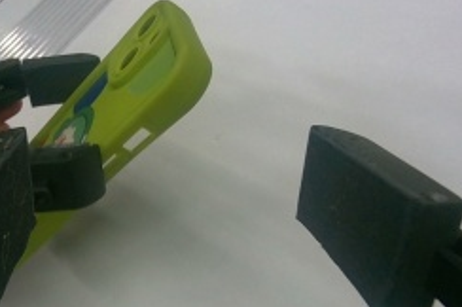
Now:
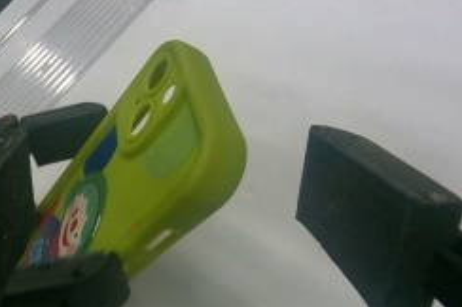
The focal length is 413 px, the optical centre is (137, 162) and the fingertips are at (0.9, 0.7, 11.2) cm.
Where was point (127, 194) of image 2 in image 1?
[111, 113]
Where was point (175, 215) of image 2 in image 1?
[150, 113]
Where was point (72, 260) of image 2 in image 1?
[62, 148]
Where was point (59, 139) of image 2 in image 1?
[55, 82]
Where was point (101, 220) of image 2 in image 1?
[86, 137]
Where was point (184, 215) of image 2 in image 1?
[158, 114]
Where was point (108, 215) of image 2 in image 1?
[92, 132]
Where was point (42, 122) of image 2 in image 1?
[42, 64]
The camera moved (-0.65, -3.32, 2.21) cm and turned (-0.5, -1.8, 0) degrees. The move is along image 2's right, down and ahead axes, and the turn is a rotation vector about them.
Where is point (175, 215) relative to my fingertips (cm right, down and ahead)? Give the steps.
In image 1: (150, 113)
Lens distortion: small
Without the rotation = (150, 113) rotated by (0.5, 1.8, 0) degrees = (163, 109)
Disparity in y = 109 - 215 = -106 px
Pixels from centre = 109 - 162 = -53 px
Depth = (focal length * move down - pixels from centre * move ahead) / disparity = (413 * (-3.32) - (-53) * 2.21) / (-106) = (-1371.16 - (-117.13)) / (-106) = -1254.03 / (-106) = 11.8 cm
Right of the camera = (x - centre x) * depth / focal length = (175 - 137) * 11.8 / 413 = 1.1 cm
Down from the camera = (y - centre y) * depth / focal length = (215 - 162) * 11.8 / 413 = 1.5 cm
From the fingertips = (right, down, depth) - fingertips = (1.1, 1.5, 11.8) - (0.9, 0.7, 11.2) = (0.2, 0.8, 0.6) cm
Between the fingers? yes
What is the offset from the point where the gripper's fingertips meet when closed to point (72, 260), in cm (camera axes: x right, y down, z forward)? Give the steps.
In image 1: (62, 148)
Lens distortion: small
Without the rotation = (62, 148) rotated by (0.5, 1.8, 0) degrees = (75, 144)
Disparity in y = 144 - 260 = -116 px
Pixels from centre = 144 - 162 = -18 px
Depth = (focal length * move down - pixels from centre * move ahead) / disparity = (413 * (-3.32) - (-18) * 2.21) / (-116) = (-1371.16 - (-39.78)) / (-116) = -1331.38 / (-116) = 11.5 cm
Right of the camera = (x - centre x) * depth / focal length = (72 - 137) * 11.5 / 413 = -1.8 cm
Down from the camera = (y - centre y) * depth / focal length = (260 - 162) * 11.5 / 413 = 2.7 cm
From the fingertips = (right, down, depth) - fingertips = (-1.8, 2.7, 11.5) - (0.9, 0.7, 11.2) = (-2.7, 2.0, 0.3) cm
Between the fingers? no
